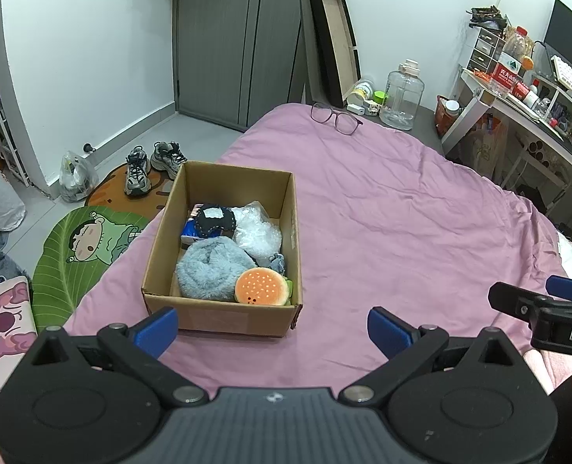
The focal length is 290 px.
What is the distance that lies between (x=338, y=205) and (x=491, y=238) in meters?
0.344

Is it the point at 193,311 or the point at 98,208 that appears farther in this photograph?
the point at 98,208

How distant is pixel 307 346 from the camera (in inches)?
13.13

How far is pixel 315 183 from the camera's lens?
0.534m

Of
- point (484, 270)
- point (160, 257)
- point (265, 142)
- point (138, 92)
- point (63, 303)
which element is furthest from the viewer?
point (138, 92)

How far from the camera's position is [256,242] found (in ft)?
1.216

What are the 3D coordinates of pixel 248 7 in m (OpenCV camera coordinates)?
(-0.159, -1.036, 1.040)

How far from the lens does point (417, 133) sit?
846 mm

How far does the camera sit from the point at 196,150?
4.485 ft

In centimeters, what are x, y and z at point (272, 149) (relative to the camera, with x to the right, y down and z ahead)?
(-2.7, -17.1, 58.5)

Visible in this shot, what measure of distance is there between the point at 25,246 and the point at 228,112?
48.17 inches

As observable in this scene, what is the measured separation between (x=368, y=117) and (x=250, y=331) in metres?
0.801

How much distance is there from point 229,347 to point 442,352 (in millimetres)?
282

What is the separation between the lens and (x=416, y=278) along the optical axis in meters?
0.410

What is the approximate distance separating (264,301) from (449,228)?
0.414 meters

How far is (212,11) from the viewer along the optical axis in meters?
1.097

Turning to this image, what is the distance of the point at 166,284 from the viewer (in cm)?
32.7

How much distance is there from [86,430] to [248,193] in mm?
389

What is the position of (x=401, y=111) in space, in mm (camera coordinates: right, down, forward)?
(367, -384, 817)

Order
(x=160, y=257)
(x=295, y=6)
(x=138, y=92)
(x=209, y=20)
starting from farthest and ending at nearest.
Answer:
(x=138, y=92) → (x=209, y=20) → (x=295, y=6) → (x=160, y=257)

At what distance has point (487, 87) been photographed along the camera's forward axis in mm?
567

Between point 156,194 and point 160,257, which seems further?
point 156,194

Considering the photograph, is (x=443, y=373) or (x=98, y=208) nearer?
(x=443, y=373)
